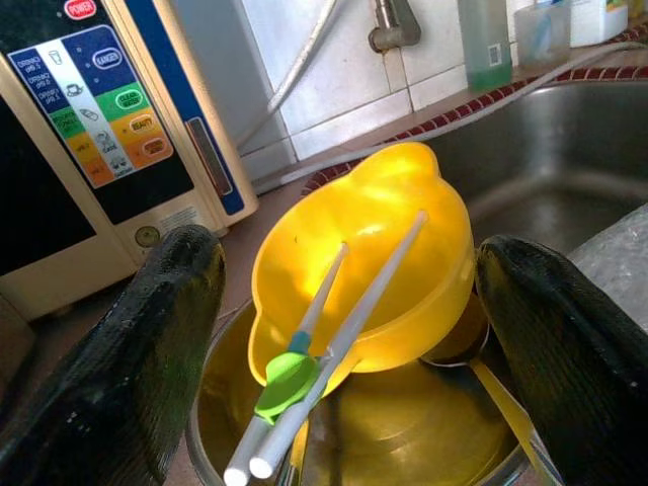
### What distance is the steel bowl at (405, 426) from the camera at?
Roughly 18.2 centimeters.

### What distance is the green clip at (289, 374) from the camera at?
Roughly 14.4 centimeters.

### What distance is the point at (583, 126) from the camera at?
Roughly 54.0 centimeters.

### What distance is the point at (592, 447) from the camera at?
Roughly 6.4 centimeters.

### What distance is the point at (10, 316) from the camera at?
Roughly 29.6 centimeters.

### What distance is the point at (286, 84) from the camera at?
Roughly 50.8 centimeters.

